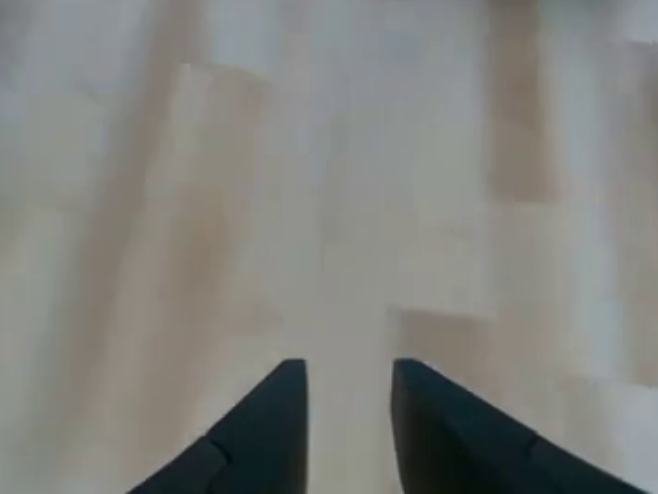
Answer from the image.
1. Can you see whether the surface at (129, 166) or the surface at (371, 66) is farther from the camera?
The surface at (371, 66).
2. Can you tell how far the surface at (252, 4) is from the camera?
404 millimetres.
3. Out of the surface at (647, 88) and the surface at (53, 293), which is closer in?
The surface at (53, 293).
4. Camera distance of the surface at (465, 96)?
378 millimetres.
